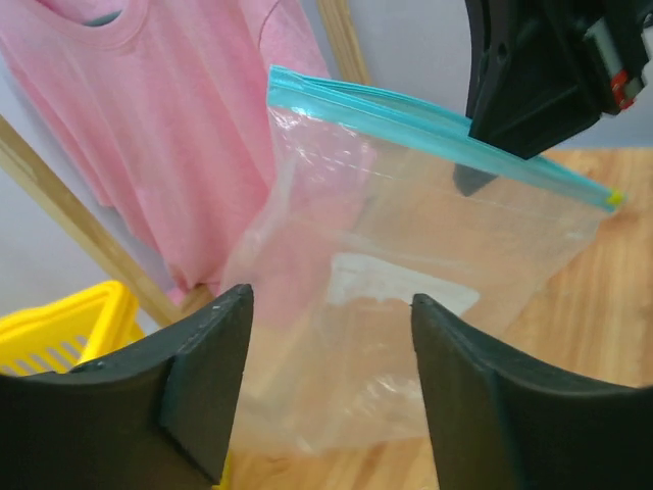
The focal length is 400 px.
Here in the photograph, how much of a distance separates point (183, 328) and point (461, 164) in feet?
0.634

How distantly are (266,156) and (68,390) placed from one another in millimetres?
373

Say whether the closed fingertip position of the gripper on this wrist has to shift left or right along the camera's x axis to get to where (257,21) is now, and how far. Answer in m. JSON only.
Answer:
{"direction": "left", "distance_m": 0.058}

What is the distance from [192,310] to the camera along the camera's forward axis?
60.7 cm

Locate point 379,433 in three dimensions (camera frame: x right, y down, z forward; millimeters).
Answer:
(47, 189, 406)

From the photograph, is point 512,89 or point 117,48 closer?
point 512,89

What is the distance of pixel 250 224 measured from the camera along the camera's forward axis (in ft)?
1.719

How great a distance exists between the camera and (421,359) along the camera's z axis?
0.422ft

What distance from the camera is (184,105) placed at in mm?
415

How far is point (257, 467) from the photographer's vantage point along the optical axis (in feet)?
1.394

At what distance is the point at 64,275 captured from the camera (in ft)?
1.855

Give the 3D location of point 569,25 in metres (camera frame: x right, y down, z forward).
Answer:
(0.111, -0.104, 0.183)

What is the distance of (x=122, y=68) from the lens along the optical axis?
0.406 meters

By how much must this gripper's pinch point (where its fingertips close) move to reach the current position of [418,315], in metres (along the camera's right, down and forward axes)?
(0.030, 0.004, -0.014)

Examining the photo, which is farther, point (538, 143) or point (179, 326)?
point (538, 143)

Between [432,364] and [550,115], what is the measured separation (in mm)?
171

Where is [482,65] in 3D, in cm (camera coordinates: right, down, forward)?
(8.2, -10.0, 21.6)

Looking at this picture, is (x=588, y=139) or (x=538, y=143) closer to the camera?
(x=538, y=143)

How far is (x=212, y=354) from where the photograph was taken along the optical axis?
101mm

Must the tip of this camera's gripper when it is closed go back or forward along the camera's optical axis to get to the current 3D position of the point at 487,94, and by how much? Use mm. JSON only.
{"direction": "forward", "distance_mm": 62}

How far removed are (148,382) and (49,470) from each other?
1.9 centimetres

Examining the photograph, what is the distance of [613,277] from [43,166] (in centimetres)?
57.1

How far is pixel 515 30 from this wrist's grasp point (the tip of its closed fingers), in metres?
0.156

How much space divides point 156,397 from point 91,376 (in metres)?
0.012

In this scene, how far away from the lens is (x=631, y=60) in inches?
7.32

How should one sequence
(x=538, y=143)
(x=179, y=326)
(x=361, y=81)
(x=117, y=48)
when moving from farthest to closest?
(x=361, y=81) → (x=117, y=48) → (x=538, y=143) → (x=179, y=326)

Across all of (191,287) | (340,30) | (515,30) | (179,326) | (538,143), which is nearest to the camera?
(179,326)
